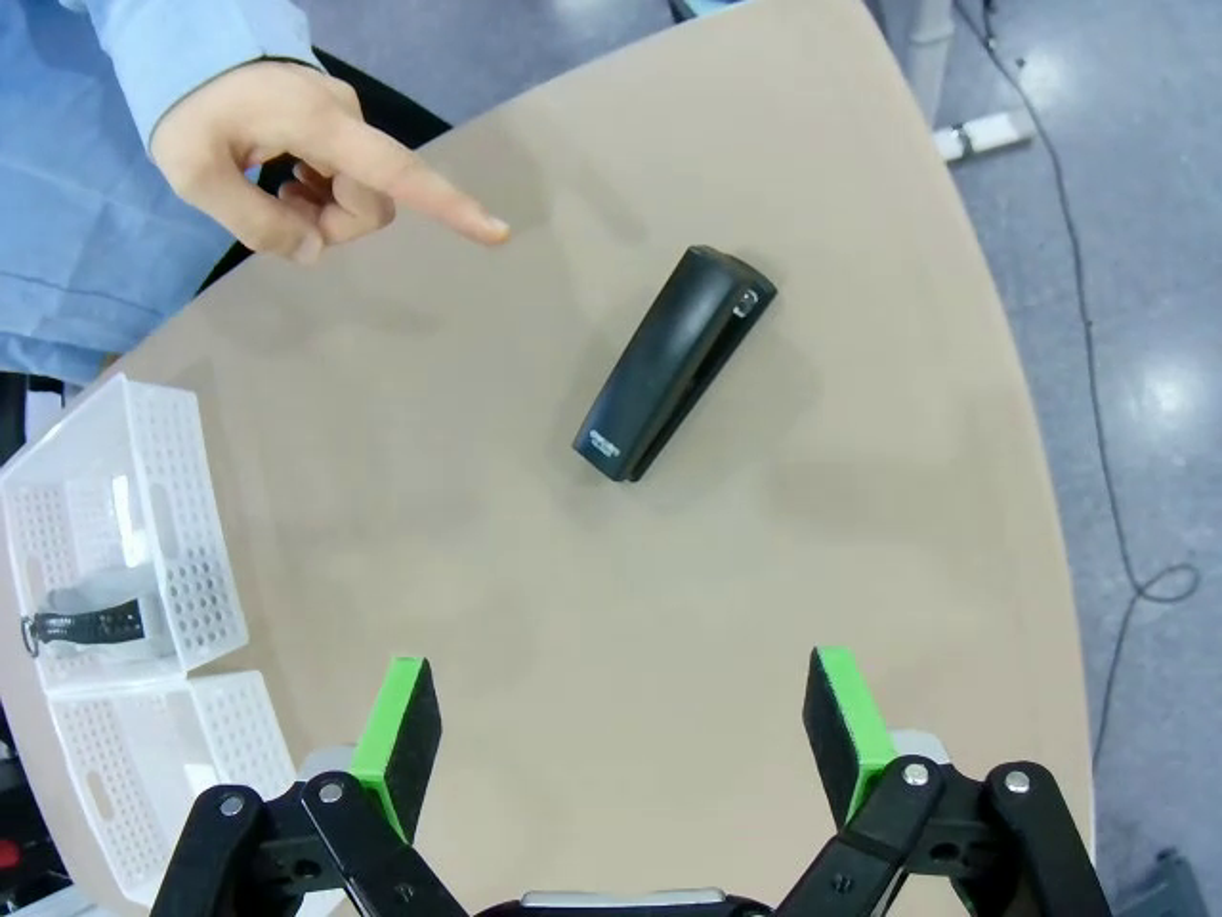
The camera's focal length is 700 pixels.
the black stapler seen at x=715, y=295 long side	11.2 cm
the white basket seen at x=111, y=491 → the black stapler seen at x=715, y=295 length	54.6 cm
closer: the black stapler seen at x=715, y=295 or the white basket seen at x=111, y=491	The black stapler
